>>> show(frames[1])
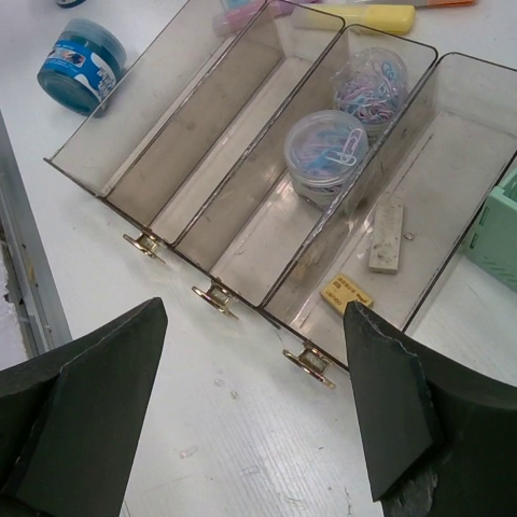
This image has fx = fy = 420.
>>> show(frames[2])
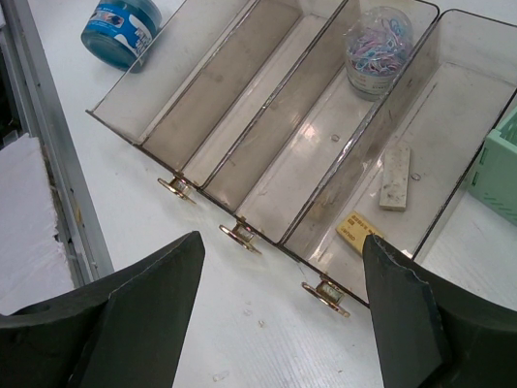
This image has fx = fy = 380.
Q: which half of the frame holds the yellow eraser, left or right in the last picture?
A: Right
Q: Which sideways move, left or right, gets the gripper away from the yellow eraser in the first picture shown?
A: Left
